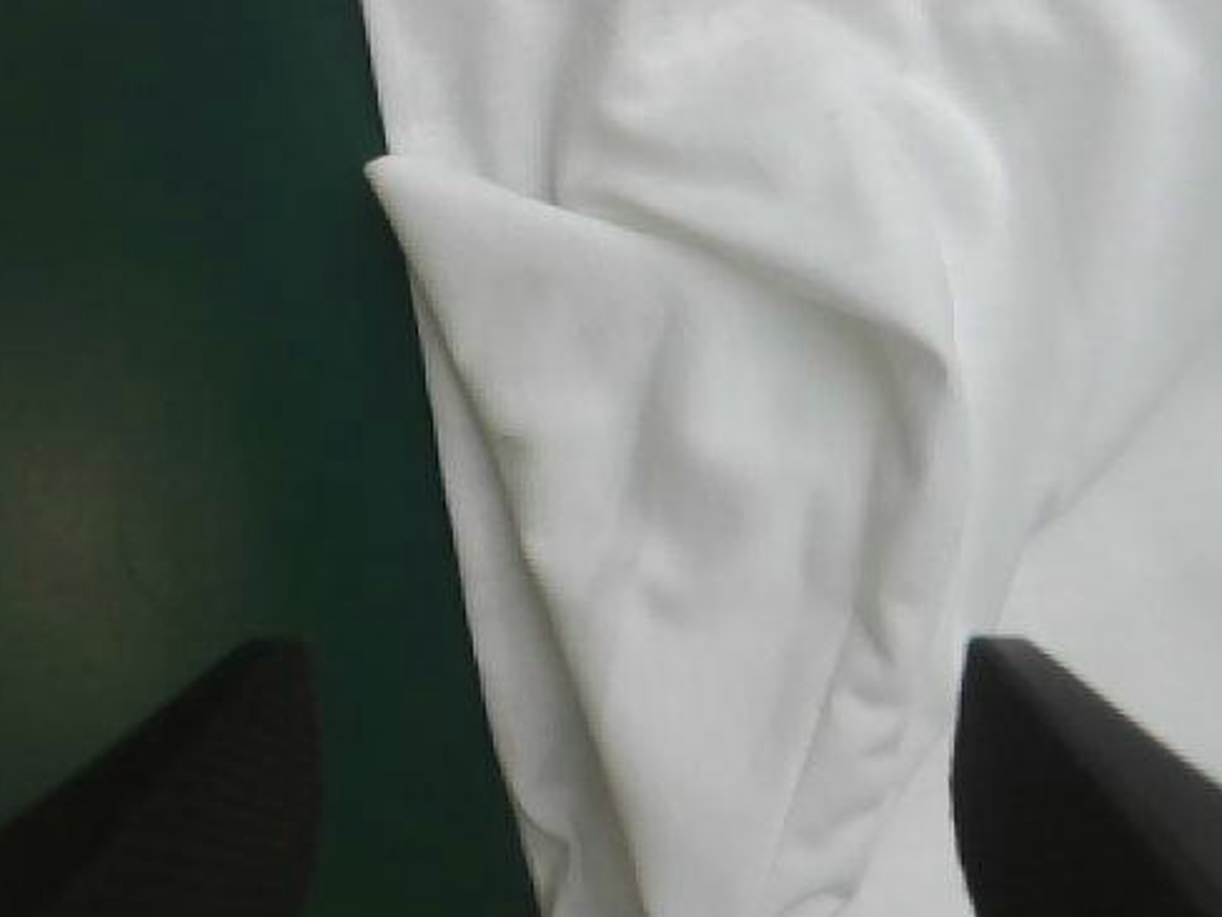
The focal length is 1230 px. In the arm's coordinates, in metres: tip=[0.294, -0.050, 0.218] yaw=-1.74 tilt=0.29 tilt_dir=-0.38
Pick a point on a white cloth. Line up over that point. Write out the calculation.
White cloth: pixel (925, 249)
Spot straight below the gripper: (603, 505)
Gap right in the image: about 0.069 m
Gap up in the image: about 0.049 m
Image right, in the arm's axes = (cos(yaw), sin(yaw)) = (cos(-1.74), sin(-1.74)) = (-0.168, -0.986)
Image up, in the arm's axes = (-sin(yaw), cos(yaw)) = (0.986, -0.168)
Move = gap right * image right + gap up * image up = 0.069 * (-0.168, -0.986) + 0.049 * (0.986, -0.168) = (0.037, -0.076) m
New position = tip + move = (0.294, -0.050) + (0.037, -0.076) = (0.331, -0.126) m
Length of the move = sqrt(0.037^2 + (-0.076)^2) = 0.085 m
Lined up to begin with (within 0.02 m)? 0.085 >= 0.02, so no
